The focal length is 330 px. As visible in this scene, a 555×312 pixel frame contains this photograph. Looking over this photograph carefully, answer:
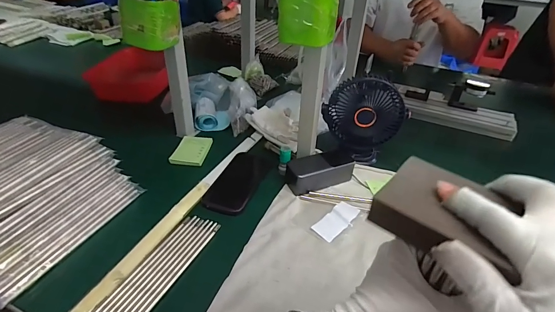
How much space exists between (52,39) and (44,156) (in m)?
1.269

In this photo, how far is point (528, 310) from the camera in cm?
17.3

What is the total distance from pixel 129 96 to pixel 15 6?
4.904ft

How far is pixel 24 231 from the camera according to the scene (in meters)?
0.456

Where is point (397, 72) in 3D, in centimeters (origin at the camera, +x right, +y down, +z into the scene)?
(44.8, -31.1, 121.8)

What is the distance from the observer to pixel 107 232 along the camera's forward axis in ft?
1.814

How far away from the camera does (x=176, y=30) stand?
60.6 cm

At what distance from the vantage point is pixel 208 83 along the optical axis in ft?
2.772

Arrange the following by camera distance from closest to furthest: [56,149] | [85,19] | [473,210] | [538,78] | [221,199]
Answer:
[473,210], [56,149], [221,199], [538,78], [85,19]

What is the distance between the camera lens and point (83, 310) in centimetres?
43.0

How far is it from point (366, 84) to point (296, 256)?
13.99 inches

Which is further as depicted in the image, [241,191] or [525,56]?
[525,56]

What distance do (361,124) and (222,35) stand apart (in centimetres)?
76.0

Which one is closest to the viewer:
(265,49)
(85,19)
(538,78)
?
(265,49)

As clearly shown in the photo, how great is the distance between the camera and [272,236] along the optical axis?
538 mm

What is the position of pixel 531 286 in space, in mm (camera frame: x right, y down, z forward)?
(137, 70, 176)

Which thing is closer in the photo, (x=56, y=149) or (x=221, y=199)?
(x=56, y=149)

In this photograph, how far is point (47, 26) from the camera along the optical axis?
62.04 inches

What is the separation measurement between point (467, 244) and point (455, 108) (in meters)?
0.817

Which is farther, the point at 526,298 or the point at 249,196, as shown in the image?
the point at 249,196

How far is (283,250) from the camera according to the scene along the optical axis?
516 mm

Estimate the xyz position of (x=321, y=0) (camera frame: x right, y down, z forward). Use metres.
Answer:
(0.058, -0.202, 0.427)

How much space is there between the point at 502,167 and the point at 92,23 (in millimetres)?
1807
